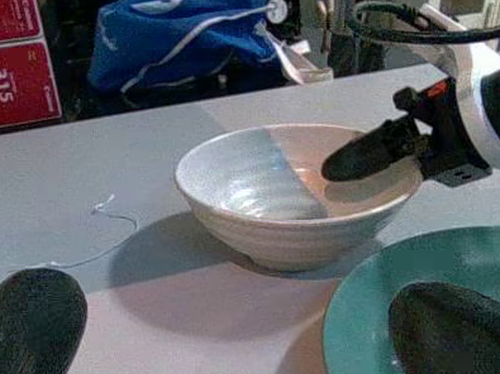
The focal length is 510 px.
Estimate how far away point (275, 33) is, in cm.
99.4
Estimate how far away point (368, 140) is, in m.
0.34
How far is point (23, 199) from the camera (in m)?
0.48
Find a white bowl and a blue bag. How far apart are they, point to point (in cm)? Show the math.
White bowl: at (253, 183), depth ≈ 39.8 cm
Blue bag: at (168, 36), depth ≈ 73.9 cm
Difference in the image plane ≈ 27.2 cm
Depth difference = 73.9 - 39.8 = 34.1 cm
Distance = √(difference in the image plane² + depth difference²) = √(27.2² + 34.1²) = 43.6 cm
